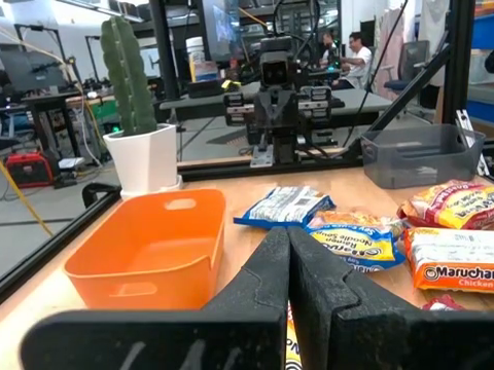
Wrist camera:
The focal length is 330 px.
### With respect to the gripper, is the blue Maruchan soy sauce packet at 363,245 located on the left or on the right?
right

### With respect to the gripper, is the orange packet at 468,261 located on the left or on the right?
right

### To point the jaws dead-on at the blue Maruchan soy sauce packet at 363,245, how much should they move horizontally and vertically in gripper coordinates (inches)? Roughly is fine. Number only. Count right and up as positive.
(4, -5)

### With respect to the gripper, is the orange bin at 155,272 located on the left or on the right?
left

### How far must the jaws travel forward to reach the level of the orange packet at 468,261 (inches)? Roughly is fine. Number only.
7

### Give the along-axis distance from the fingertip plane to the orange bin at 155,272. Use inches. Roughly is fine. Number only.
6

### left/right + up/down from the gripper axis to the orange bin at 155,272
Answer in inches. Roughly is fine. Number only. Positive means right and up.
(-4, -4)

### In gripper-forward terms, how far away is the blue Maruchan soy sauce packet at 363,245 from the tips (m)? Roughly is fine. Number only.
0.24

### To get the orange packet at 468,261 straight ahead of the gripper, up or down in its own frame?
down

